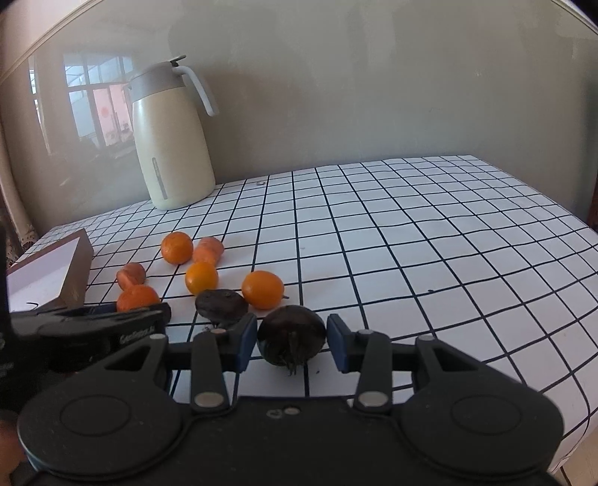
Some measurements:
Input: Considering only the cream thermos jug and the dark fruit at 291,335, is the cream thermos jug in the background or the foreground?
Output: the background
Input: If you stood in front of the camera looking at it, would the cream thermos jug be on your right?
Output: yes
Input: Would the dark fruit at 291,335 have to move leftward in the image to sit directly above or below the cream thermos jug?
Output: yes
Input: Cropping in from just one edge, from which edge, top or bottom, would the dark fruit at 291,335 survive longer than the cream thermos jug?
Output: top
Input: Which statement about distance from the camera is true: the dark fruit at 291,335 is nearer or the cream thermos jug is nearer?
Output: the dark fruit is nearer
